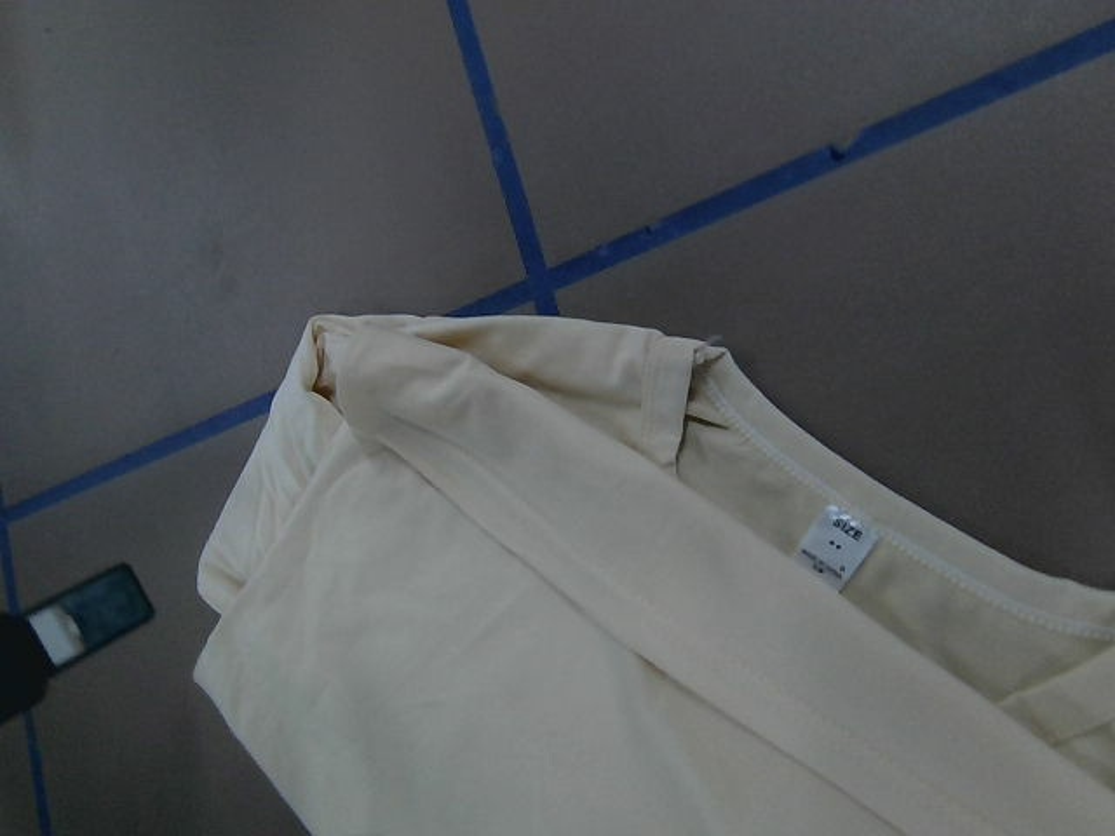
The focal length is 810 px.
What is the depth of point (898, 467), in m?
0.278
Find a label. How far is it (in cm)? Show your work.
Location: (837, 546)
Endpoints: (817, 571), (857, 518)
Size in the image = √((857 − 817)² + (571 − 518)²) = 66 px
True size ≈ 2.4 cm
Depth = focal length × true size / size in the image = 810 × 2.4 / 66 = 29.5 cm
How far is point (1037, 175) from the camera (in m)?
0.262
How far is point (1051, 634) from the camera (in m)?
0.255
